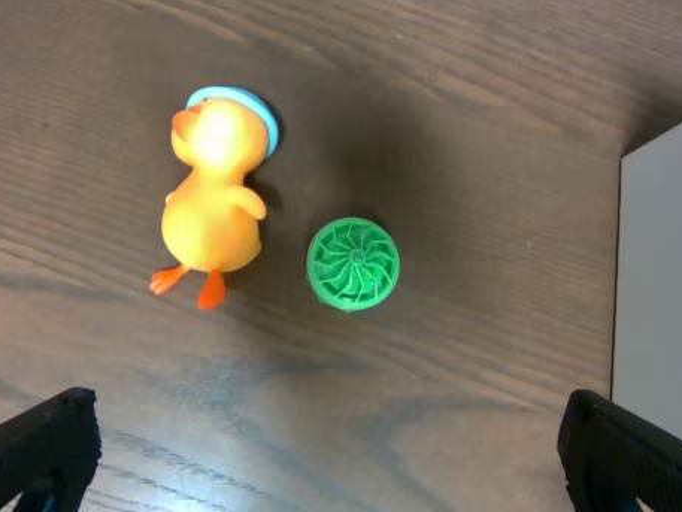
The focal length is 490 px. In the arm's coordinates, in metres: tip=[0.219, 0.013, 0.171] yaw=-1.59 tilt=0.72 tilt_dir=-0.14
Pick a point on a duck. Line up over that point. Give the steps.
Duck: pixel (224, 133)
Spot straight below the gripper: (283, 387)
Offset right in the picture ~ -0.037 m
Offset up in the picture ~ 0.129 m
Picture right, in the arm's axes = (cos(yaw), sin(yaw)) = (cos(-1.59), sin(-1.59)) = (-0.019, -1.000)
Picture up, in the arm's axes = (-sin(yaw), cos(yaw)) = (1.000, -0.019)
Move = offset right * picture right + offset up * picture up = -0.037 * (-0.019, -1.000) + 0.129 * (1.000, -0.019) = (0.130, 0.035) m
Target = tip + move = (0.219, 0.013) + (0.130, 0.035) = (0.349, 0.048) m
Length of the move = sqrt(0.130**2 + 0.035**2) = 0.135 m
Already lined up (within 0.02 m)? 0.135 >= 0.02, so no
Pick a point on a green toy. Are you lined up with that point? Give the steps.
Green toy: pixel (354, 253)
Spot straight below the gripper: (283, 387)
Offset right in the picture ~ 0.035 m
Offset up in the picture ~ 0.072 m
Picture right, in the arm's axes = (cos(yaw), sin(yaw)) = (cos(-1.59), sin(-1.59)) = (-0.019, -1.000)
Picture up, in the arm's axes = (-sin(yaw), cos(yaw)) = (1.000, -0.019)
Move = offset right * picture right + offset up * picture up = 0.035 * (-0.019, -1.000) + 0.072 * (1.000, -0.019) = (0.071, -0.036) m
Target = tip + move = (0.219, 0.013) + (0.071, -0.036) = (0.290, -0.023) m
Length of the move = sqrt(0.071**2 + (-0.036)**2) = 0.080 m
Lined up (within 0.02 m)? 0.080 >= 0.02, so no
